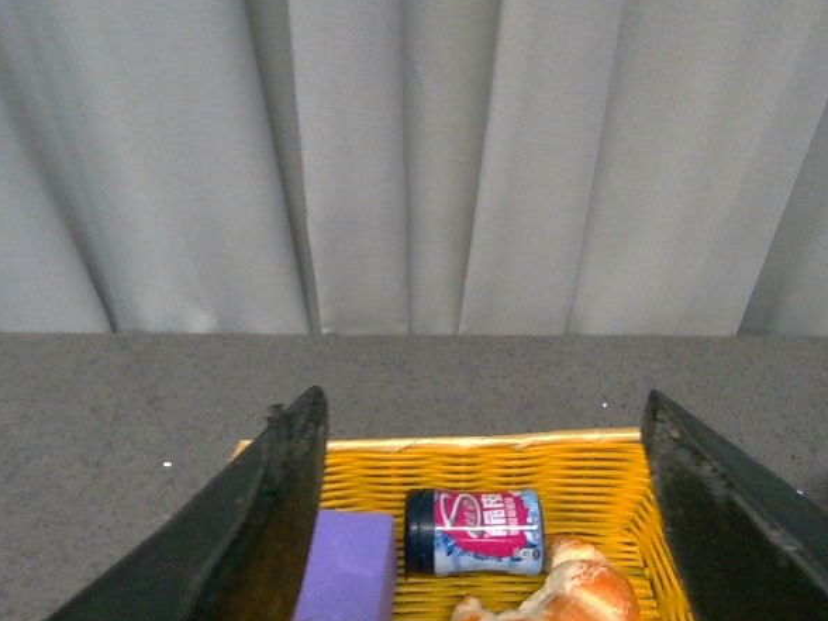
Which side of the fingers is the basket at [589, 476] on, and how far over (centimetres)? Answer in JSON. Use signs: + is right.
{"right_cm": 9.2}
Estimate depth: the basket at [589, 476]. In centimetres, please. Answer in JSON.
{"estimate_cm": 34.8}
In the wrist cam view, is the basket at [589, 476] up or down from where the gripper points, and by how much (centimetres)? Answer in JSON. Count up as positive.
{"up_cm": -19.9}
